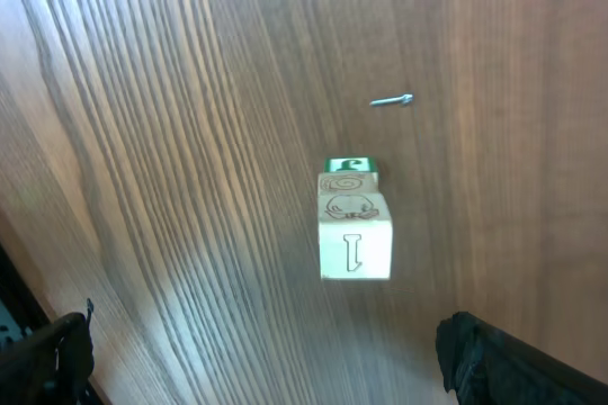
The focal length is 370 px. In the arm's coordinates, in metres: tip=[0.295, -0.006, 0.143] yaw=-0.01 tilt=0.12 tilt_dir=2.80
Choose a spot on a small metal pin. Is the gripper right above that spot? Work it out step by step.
Small metal pin: pixel (403, 100)
Where the gripper would land: (297, 159)
Error right in the picture ≈ 0.061 m
Error up in the picture ≈ 0.040 m
Picture right, in the arm's axes = (cos(yaw), sin(yaw)) = (cos(-0.01), sin(-0.01)) = (1.000, -0.010)
Picture up, in the arm's axes = (-sin(yaw), cos(yaw)) = (0.010, 1.000)
Move = error right · picture right + error up · picture up = 0.061 · (1.000, -0.010) + 0.040 · (0.010, 1.000) = (0.061, 0.039) m
Goal = tip + move = (0.295, -0.006) + (0.061, 0.039) = (0.356, 0.033) m
Length of the move = √(0.061² + 0.039²) = 0.072 m
Lined up (within 0.02 m)? 0.072 ≥ 0.02, so no
